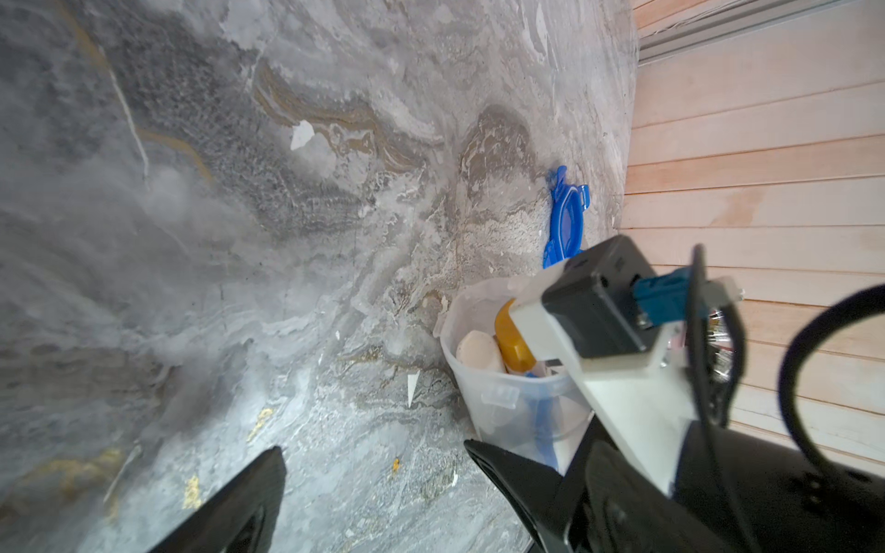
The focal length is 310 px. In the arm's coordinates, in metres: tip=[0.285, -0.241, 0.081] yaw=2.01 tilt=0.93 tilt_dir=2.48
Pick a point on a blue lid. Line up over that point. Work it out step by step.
Blue lid: at (566, 224)
Where the gripper would land: (322, 397)
Gap right in the picture ≈ 0.290 m
Gap up in the picture ≈ 0.087 m
Picture right, in the arm's axes = (cos(yaw), sin(yaw)) = (cos(2.01), sin(2.01)) = (-0.425, 0.905)
Picture up, in the arm's axes = (-sin(yaw), cos(yaw)) = (-0.905, -0.425)
Move = gap right × picture right + gap up × picture up = 0.290 × (-0.425, 0.905) + 0.087 × (-0.905, -0.425) = (-0.202, 0.225) m
Target = tip + move = (0.285, -0.241) + (-0.202, 0.225) = (0.083, -0.016) m
Distance to move = √((-0.202)² + 0.225²) = 0.302 m
Already lined up (within 0.02 m)? 0.302 ≥ 0.02, so no
